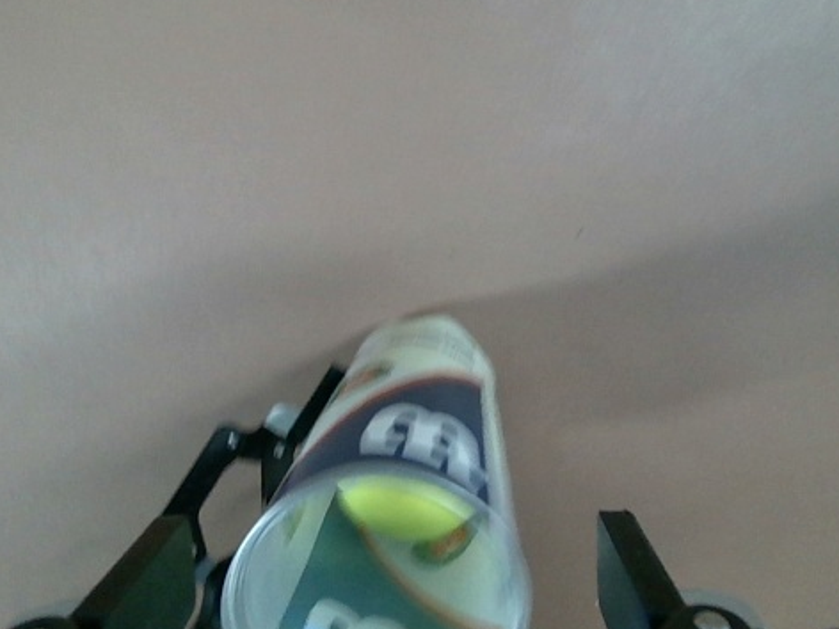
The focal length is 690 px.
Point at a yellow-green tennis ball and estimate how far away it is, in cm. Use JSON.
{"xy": [407, 510], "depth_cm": 18.3}
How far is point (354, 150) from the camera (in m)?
0.354
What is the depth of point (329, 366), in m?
0.368
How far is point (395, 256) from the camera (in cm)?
36.2
